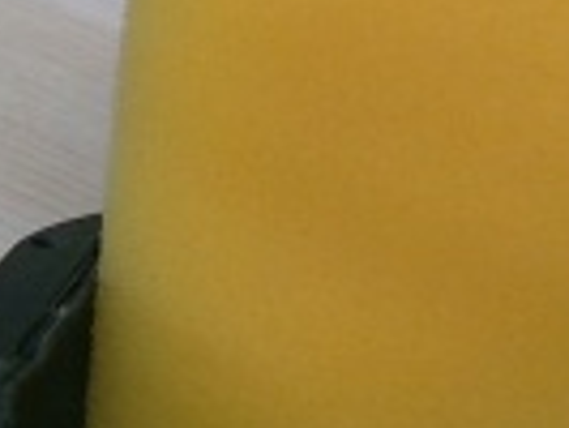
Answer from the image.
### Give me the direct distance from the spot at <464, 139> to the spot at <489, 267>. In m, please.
Around 0.012 meters, point to point.

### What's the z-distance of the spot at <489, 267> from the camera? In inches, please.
Approximately 3.3 inches.

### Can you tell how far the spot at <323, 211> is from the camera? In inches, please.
Roughly 3.4 inches.

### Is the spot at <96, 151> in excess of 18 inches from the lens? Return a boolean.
false

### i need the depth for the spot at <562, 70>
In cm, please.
Approximately 8.5 centimeters.

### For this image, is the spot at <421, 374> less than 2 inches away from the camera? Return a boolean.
false

